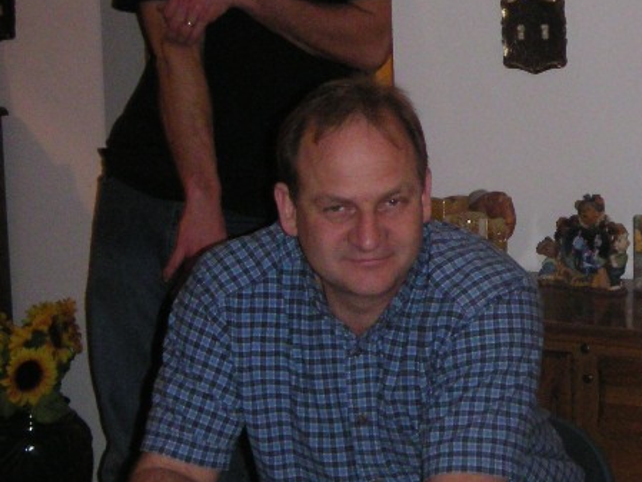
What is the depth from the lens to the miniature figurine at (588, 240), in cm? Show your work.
Opposite edges: (588, 193), (588, 287)
Physical span across the view ~ 16.5 cm
Apparent span = 287 - 193 = 94 px
Focal length ~ 2110 px
Distance = focal length * physical span / apparent span = 2110 * 16.5 / 94 = 370.4 cm
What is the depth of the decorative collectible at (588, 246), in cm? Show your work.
Opposite edges: (588, 193), (588, 287)
Physical span across the view ~ 16.5 cm
Apparent span = 287 - 193 = 94 px
Distance = focal length * physical span / apparent span = 2110 * 16.5 / 94 = 370.4 cm
